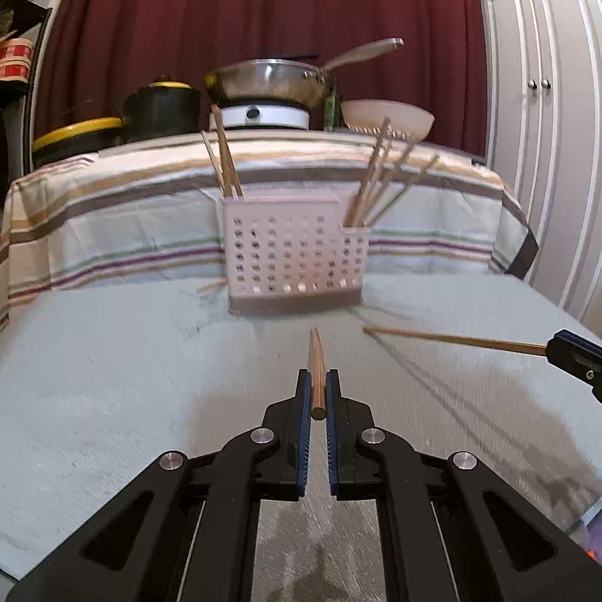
Question: Exceeds 8 centimetres in width: the white perforated utensil caddy seen at (293,256)? Yes or no?
Answer: yes

Question: The wooden chopstick seen at (375,331) — depth? No need to be exact. Use a full sentence.
Answer: The picture puts the wooden chopstick seen at (375,331) at a depth of 35 centimetres.

